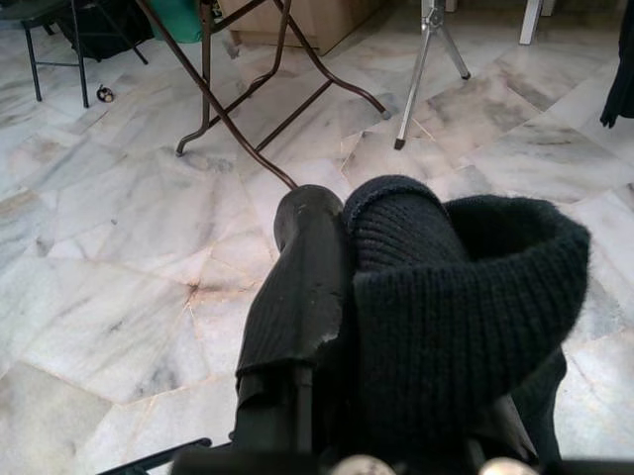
Prompt: Work out how far pixel (44, 250) is from the camera's viewpoint. Answer in a sentence.
Response: The depth of pixel (44, 250) is 1208 millimetres.

Prompt: Farther one, pixel (533, 210) or pixel (565, 101)? Answer in a sentence.
Response: Of pixel (533, 210) and pixel (565, 101), the one sitting further away is pixel (565, 101).

Prompt: how much further is pixel (69, 407) than pixel (489, 387) from the cam
Answer in a sentence.
Response: The depth of pixel (69, 407) exceeds that of pixel (489, 387) by 800 millimetres.

Prompt: How far off is pixel (83, 111) from whoever took this picture? Answer in a sentence.
Response: The distance from the camera to pixel (83, 111) comes out to 1700 millimetres.

